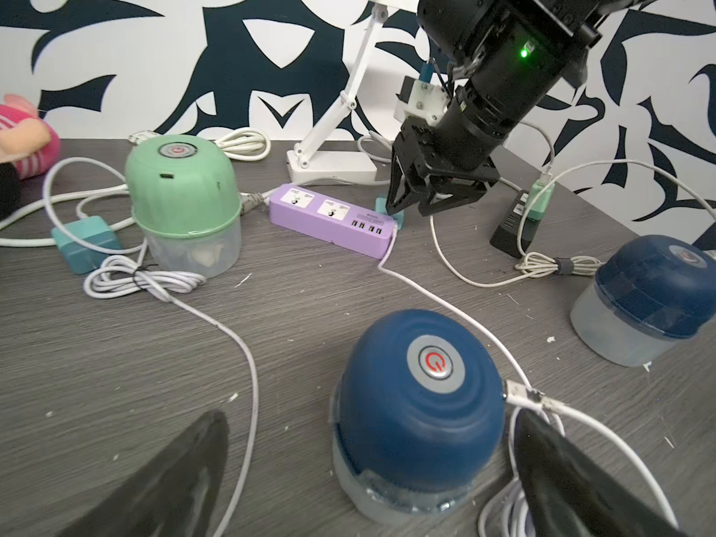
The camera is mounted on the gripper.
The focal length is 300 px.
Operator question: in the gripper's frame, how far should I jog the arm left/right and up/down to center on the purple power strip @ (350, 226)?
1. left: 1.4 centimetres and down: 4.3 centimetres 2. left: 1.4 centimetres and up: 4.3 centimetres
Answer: 1
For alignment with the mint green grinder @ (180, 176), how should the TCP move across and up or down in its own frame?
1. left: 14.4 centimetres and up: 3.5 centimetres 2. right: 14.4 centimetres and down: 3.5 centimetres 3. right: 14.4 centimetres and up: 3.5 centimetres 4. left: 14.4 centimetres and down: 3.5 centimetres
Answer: 1
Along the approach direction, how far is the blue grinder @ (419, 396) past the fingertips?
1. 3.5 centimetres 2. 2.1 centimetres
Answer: 1
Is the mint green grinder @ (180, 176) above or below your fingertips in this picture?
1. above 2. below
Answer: 1
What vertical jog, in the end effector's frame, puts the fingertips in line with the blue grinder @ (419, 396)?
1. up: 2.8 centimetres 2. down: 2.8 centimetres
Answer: 2
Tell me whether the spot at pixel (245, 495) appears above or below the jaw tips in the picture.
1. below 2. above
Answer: 1
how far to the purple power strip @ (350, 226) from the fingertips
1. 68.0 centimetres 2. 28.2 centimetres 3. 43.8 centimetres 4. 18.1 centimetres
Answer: 2
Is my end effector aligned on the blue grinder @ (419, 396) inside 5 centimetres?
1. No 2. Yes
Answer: 2
